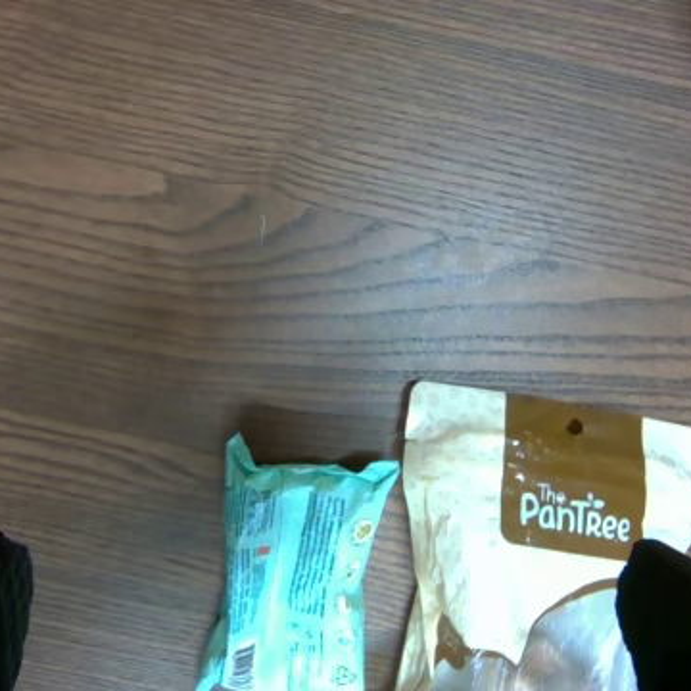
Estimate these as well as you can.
If the PanTree pouch near (x=544, y=480) gets towed away from the middle of the image, which side goes first, left or right? Answer: right
Reading this image like a line of English text, which would you reach first, the teal packet near (x=302, y=509) or the PanTree pouch near (x=544, y=480)? Answer: the teal packet
